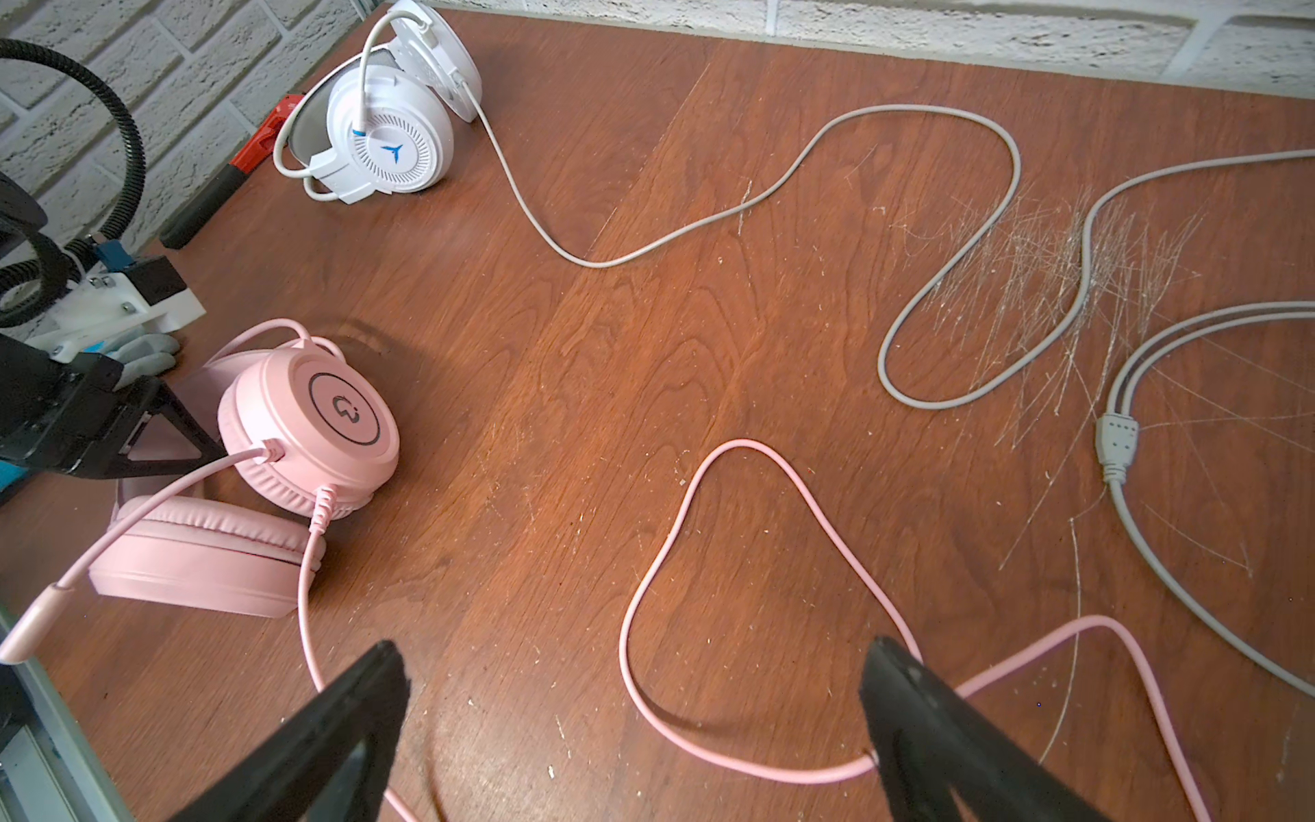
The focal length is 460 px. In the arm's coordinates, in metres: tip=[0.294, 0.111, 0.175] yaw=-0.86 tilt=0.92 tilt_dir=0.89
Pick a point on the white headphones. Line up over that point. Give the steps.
White headphones: pixel (367, 132)
Spot straight below the gripper: (698, 642)
Error right in the image ~ -0.242 m
Error up in the image ~ 0.358 m
Image right, in the arm's axes = (cos(yaw), sin(yaw)) = (cos(-0.86), sin(-0.86)) = (0.652, -0.758)
Image up, in the arm's axes = (-sin(yaw), cos(yaw)) = (0.758, 0.652)
Move = error right * image right + error up * image up = -0.242 * (0.652, -0.758) + 0.358 * (0.758, 0.652) = (0.114, 0.417) m
New position = tip + move = (0.294, 0.111) + (0.114, 0.417) = (0.408, 0.528) m
Length of the move = sqrt(0.114**2 + 0.417**2) = 0.432 m
Lined up already (within 0.02 m)? 0.432 >= 0.02, so no
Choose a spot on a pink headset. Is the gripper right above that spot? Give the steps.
Pink headset: pixel (308, 429)
Spot straight below the gripper: (698, 642)
Error right in the image ~ -0.208 m
Error up in the image ~ 0.105 m
Image right, in the arm's axes = (cos(yaw), sin(yaw)) = (cos(-0.86), sin(-0.86)) = (0.652, -0.758)
Image up, in the arm's axes = (-sin(yaw), cos(yaw)) = (0.758, 0.652)
Move = error right * image right + error up * image up = -0.208 * (0.652, -0.758) + 0.105 * (0.758, 0.652) = (-0.056, 0.226) m
New position = tip + move = (0.294, 0.111) + (-0.056, 0.226) = (0.238, 0.337) m
Length of the move = sqrt((-0.056)**2 + 0.226**2) = 0.233 m
Lined up (within 0.02 m)? 0.233 >= 0.02, so no
